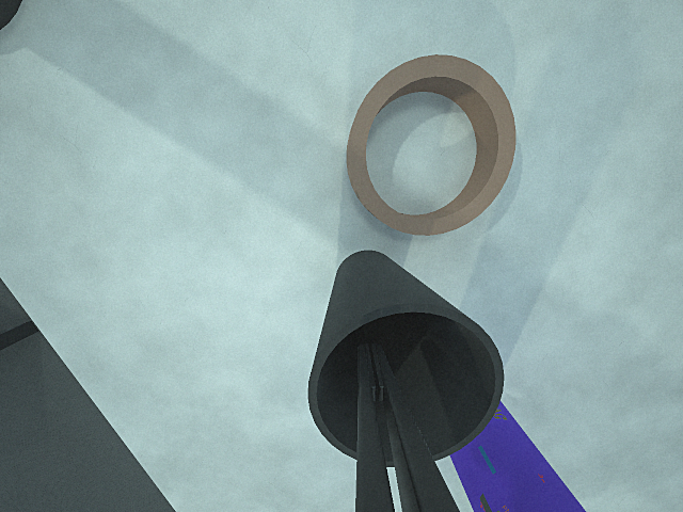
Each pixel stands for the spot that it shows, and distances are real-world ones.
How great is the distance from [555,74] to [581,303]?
16.5cm

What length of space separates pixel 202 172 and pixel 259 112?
0.175ft

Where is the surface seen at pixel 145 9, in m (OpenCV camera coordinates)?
(-0.110, -0.139, 0.149)

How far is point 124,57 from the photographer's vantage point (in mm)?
154

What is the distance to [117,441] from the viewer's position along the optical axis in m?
1.286

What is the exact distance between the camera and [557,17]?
156mm

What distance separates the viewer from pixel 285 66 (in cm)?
15.8

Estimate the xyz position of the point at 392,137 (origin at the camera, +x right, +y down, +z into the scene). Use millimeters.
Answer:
(33, -77, 170)

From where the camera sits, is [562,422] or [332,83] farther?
[562,422]

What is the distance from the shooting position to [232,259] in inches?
7.41

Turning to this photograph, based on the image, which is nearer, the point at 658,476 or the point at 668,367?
the point at 668,367

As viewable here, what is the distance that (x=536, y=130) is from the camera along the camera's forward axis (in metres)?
0.172

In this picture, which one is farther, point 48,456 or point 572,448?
point 48,456

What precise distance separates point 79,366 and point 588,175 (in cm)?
40.0

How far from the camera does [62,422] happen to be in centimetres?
124.8

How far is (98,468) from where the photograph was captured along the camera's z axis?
4.356 ft

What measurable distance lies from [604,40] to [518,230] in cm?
12.1
